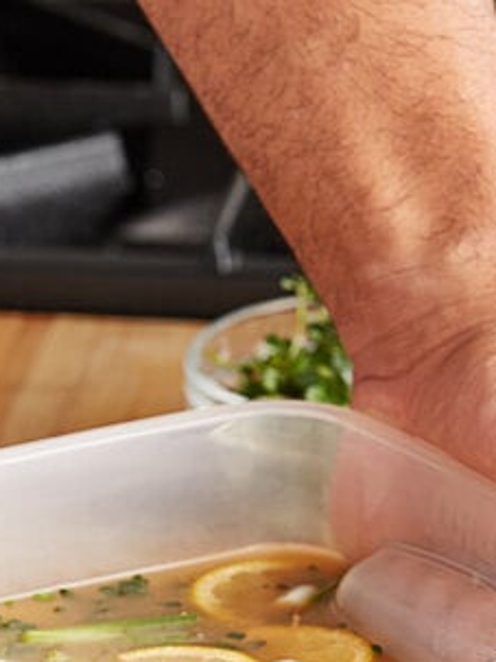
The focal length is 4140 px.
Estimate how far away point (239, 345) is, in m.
1.379
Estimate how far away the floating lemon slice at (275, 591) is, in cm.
112.4
